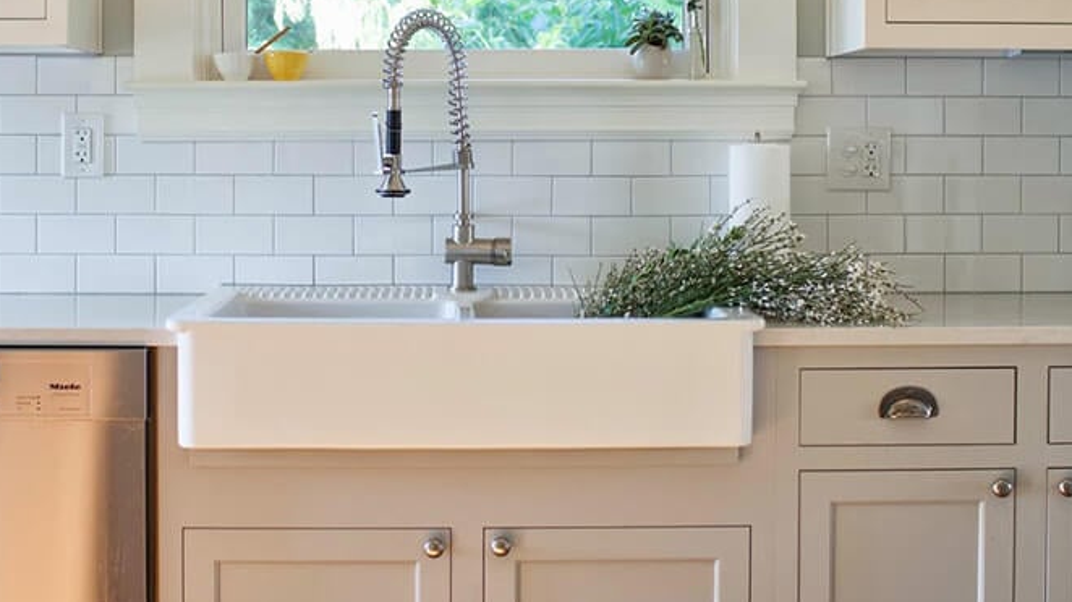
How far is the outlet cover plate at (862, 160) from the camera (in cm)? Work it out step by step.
Edge pixels: (825, 160), (891, 160)
Actual span: about 13.5 cm
Apparent span = 891 - 825 = 66 px
Focal length: about 1220 px
Depth = focal length * actual span / apparent span = 1220 * 13.5 / 66 = 249.5 cm
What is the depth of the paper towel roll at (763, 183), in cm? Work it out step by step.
Edge pixels: (774, 141), (774, 215)
Actual span: about 13.9 cm
Apparent span = 215 - 141 = 74 px
Depth = focal length * actual span / apparent span = 1220 * 13.9 / 74 = 229.2 cm
